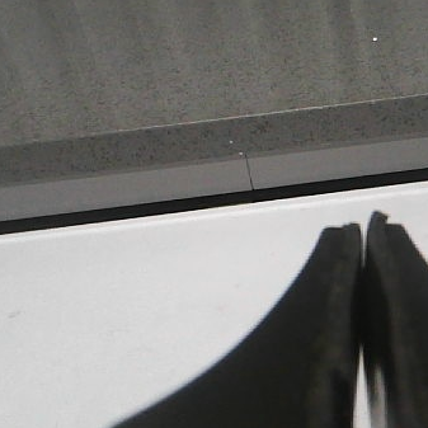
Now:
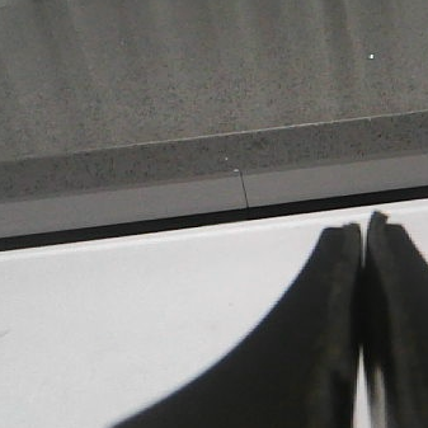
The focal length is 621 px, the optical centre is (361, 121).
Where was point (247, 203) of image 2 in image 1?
[252, 186]
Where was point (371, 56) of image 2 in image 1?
[375, 38]
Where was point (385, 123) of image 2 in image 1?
[389, 106]
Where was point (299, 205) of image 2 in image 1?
[303, 187]
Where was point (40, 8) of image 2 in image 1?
out of view
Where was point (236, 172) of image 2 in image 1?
[241, 155]
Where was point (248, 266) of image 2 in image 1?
[254, 248]
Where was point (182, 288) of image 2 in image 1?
[189, 270]
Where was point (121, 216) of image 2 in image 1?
[127, 199]
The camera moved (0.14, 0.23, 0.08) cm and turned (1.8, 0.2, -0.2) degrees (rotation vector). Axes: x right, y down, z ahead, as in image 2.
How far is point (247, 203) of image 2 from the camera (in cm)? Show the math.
Match in image 1: (252, 186)
Lens distortion: small
With the camera's turn undone = (252, 186) rotated by (-1.8, -0.2, 0.2) degrees = (249, 205)
Parallax in x = 249 - 247 = 2 px, too small to triangulate
Depth by eye ≈ 59.7 cm
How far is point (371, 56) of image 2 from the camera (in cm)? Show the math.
Match in image 1: (375, 38)
Lens distortion: small
With the camera's turn undone = (375, 38) rotated by (-1.8, -0.2, 0.2) degrees = (373, 58)
Parallax in x = 373 - 371 = 2 px, too small to triangulate
Depth by eye ≈ 70.9 cm
